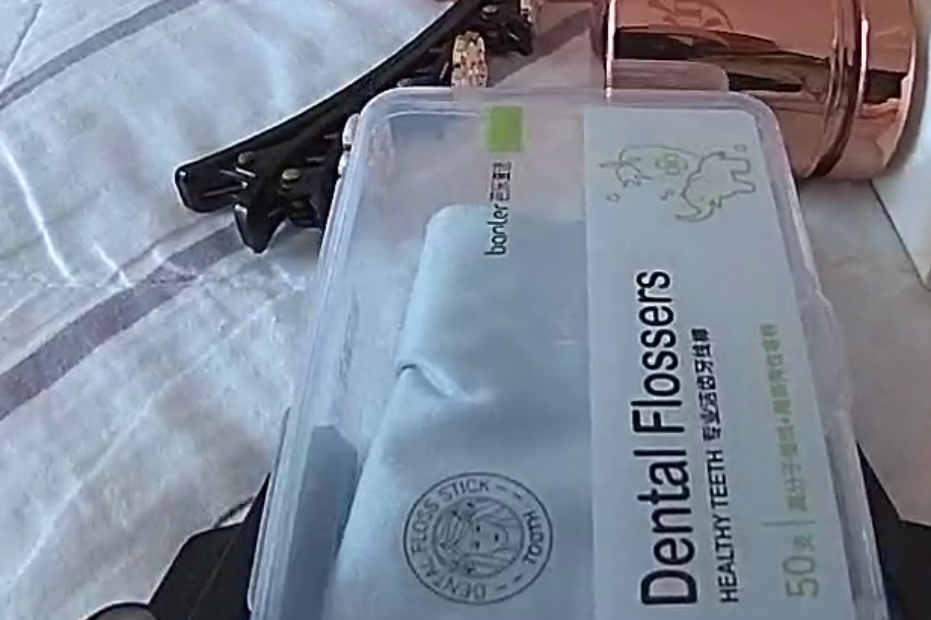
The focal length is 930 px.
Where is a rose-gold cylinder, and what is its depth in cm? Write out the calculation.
Position in the image: (805, 26)
Endpoints: (595, 22), (914, 73)
Size in the image = √((914 - 595)² + (73 - 22)²) = 323 px
True size ≈ 5.3 cm
Depth = focal length × true size / size in the image = 930 × 5.3 / 323 = 15.3 cm
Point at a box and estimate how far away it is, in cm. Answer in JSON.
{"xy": [569, 543], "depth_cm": 7.9}
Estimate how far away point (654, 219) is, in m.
0.108
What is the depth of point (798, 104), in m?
0.148
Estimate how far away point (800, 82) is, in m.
0.146
